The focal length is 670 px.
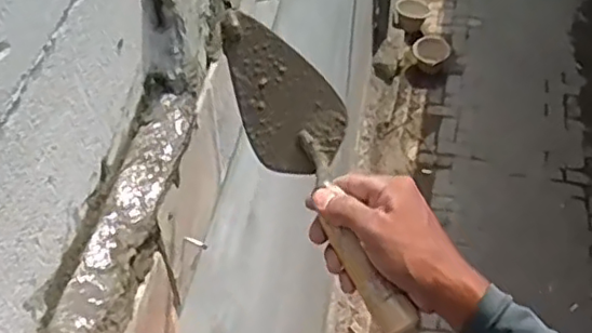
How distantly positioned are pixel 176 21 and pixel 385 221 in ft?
1.006

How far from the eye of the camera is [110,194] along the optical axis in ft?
1.947

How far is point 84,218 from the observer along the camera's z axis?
555 millimetres

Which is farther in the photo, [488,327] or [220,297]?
[220,297]

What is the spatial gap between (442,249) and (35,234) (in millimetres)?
290

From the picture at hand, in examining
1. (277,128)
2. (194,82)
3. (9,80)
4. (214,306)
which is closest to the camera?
(9,80)

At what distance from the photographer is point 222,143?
80.9 cm

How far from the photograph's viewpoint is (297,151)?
0.599 meters

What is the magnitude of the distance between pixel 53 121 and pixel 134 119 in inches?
5.72

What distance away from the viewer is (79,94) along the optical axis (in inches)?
20.40

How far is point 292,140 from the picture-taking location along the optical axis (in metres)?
0.599

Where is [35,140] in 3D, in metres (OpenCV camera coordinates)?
(-0.178, -0.018, 0.463)

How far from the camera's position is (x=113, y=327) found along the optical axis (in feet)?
1.767

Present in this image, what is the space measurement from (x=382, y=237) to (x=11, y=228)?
25.4 cm

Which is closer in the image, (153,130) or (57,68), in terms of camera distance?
(57,68)

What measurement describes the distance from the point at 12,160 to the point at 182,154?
0.228 meters

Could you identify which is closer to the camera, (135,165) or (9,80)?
(9,80)

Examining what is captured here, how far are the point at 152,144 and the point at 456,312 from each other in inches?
12.70

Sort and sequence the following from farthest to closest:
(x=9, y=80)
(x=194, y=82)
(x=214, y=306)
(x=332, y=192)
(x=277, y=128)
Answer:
(x=214, y=306) → (x=194, y=82) → (x=277, y=128) → (x=332, y=192) → (x=9, y=80)

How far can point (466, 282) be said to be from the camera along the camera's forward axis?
0.472 m

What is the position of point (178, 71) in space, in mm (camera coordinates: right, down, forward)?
(-117, -95, 675)

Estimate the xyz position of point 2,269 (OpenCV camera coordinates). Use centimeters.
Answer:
(-19.2, 6.8, 44.5)

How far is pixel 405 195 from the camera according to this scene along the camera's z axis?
1.647ft
